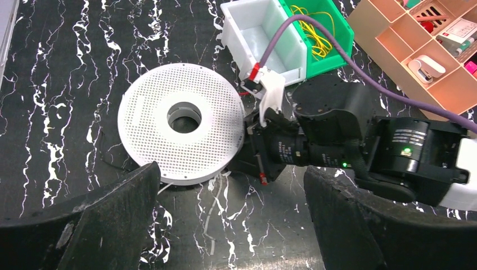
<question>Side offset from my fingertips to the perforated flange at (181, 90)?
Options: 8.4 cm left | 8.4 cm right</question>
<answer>8.4 cm left</answer>
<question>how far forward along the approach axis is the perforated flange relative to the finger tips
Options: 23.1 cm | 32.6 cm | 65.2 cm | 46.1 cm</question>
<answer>23.1 cm</answer>
